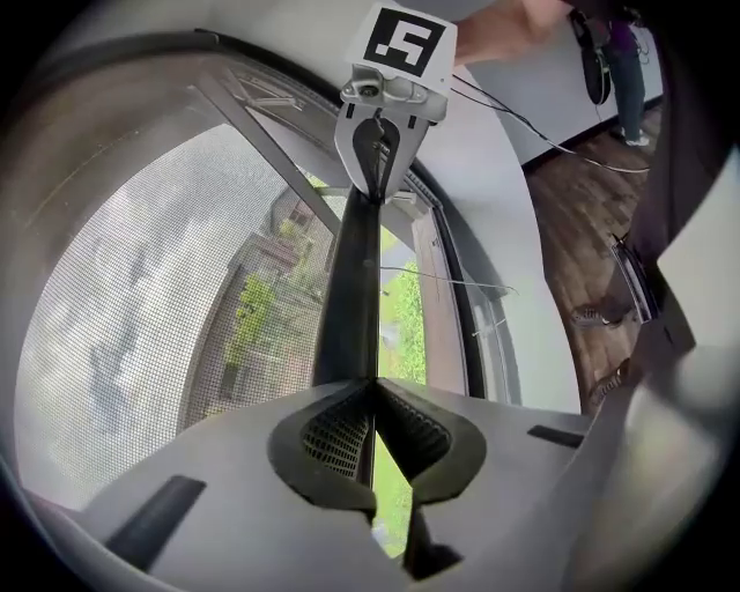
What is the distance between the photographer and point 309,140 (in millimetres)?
345

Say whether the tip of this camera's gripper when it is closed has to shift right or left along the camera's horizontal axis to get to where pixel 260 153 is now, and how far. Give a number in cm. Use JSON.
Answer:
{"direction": "left", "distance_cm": 28.6}

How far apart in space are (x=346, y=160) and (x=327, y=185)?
37.2 centimetres

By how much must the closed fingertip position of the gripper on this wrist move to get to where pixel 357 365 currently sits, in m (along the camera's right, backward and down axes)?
(-0.017, -0.002, -0.007)

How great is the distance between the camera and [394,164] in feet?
0.51

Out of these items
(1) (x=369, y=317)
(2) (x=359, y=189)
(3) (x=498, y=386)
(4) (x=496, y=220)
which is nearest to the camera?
(1) (x=369, y=317)

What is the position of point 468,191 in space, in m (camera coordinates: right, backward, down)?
(0.307, -0.457, -0.330)

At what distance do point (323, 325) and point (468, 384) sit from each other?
0.28 metres

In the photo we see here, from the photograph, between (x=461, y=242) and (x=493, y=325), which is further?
(x=493, y=325)

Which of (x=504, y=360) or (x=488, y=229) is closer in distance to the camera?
(x=488, y=229)

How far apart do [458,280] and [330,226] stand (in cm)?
41.7

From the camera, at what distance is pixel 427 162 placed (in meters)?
0.40

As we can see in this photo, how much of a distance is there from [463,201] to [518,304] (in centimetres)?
77.6

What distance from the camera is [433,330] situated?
14.79 inches

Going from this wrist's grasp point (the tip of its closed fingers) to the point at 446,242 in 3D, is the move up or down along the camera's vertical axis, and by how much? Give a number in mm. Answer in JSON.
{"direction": "up", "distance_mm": 194}

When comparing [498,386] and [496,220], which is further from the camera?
[498,386]

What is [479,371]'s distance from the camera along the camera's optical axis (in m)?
0.26

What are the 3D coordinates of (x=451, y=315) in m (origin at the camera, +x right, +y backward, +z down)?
(0.163, -0.333, 0.038)

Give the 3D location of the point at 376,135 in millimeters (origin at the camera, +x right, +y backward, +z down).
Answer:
(6, -150, -174)

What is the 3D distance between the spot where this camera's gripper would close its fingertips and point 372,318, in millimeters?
41

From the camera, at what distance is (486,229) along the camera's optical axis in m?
0.57

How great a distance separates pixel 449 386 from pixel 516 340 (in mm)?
874

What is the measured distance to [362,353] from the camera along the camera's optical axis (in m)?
0.12

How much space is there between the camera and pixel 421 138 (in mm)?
134

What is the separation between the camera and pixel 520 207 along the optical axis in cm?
46.0

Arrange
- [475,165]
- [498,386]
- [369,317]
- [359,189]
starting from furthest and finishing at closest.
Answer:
1. [498,386]
2. [475,165]
3. [359,189]
4. [369,317]

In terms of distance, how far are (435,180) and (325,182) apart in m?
0.33
